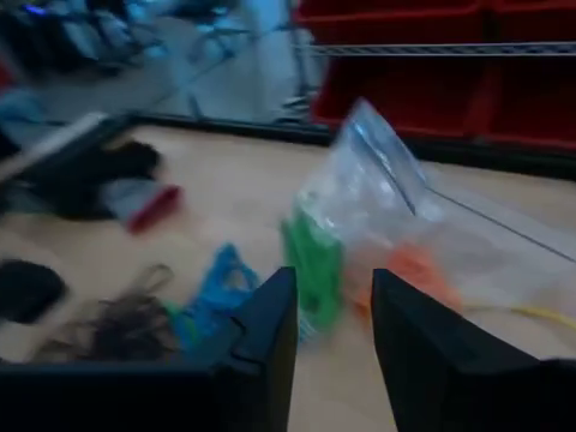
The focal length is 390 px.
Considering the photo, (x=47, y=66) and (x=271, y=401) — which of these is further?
(x=47, y=66)

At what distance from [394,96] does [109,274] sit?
3.848ft

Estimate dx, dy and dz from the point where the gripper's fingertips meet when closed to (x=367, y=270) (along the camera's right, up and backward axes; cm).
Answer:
(5.3, -2.5, -20.6)

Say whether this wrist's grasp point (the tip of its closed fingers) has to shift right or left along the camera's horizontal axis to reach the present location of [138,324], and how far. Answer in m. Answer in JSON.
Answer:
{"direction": "left", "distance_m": 0.147}

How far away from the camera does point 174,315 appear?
0.347 m

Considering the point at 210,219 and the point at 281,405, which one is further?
the point at 210,219

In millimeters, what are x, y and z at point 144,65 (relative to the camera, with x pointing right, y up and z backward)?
(-1336, 1405, -3644)

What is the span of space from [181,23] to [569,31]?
3386 millimetres

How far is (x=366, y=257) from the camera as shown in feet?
1.043

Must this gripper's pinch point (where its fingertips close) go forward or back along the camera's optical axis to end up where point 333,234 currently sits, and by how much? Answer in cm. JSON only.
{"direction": "forward", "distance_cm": 22.0}

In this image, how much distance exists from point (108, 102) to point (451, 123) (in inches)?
108.10

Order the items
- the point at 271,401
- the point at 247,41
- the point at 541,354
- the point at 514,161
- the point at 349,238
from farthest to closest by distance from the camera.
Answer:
the point at 247,41, the point at 514,161, the point at 349,238, the point at 541,354, the point at 271,401

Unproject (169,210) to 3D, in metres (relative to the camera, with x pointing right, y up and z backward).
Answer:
(-0.149, 0.007, -0.495)

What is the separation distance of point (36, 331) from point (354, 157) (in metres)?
0.346

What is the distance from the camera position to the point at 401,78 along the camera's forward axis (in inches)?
52.42

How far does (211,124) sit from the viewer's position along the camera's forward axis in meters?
0.648

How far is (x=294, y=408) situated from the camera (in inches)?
10.57

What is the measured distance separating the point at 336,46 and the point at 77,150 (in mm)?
825

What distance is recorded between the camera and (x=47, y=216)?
0.552 metres

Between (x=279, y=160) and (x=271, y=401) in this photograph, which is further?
(x=279, y=160)

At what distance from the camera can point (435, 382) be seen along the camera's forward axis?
6.3cm

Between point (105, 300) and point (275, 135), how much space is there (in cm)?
32.5

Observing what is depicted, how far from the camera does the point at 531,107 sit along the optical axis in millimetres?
1068

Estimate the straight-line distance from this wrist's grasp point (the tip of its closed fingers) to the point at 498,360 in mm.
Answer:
56

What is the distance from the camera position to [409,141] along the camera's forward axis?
1.550 ft

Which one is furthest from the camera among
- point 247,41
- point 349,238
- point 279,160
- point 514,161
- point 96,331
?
point 247,41

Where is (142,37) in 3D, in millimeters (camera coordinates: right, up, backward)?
(-1334, 1632, -3575)
